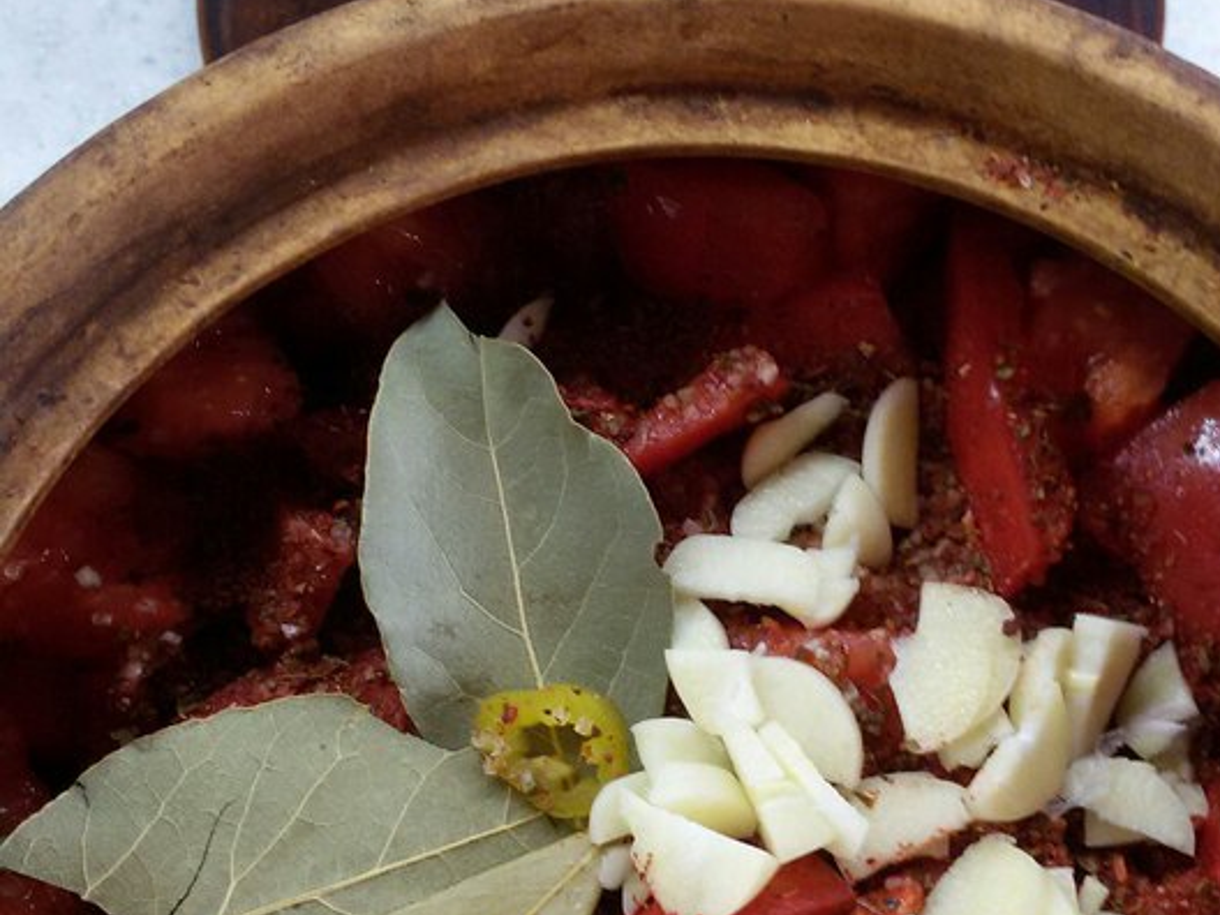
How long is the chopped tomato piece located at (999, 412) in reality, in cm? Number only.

5

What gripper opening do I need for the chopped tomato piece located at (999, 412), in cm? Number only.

1

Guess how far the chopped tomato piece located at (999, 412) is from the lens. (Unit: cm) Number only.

38

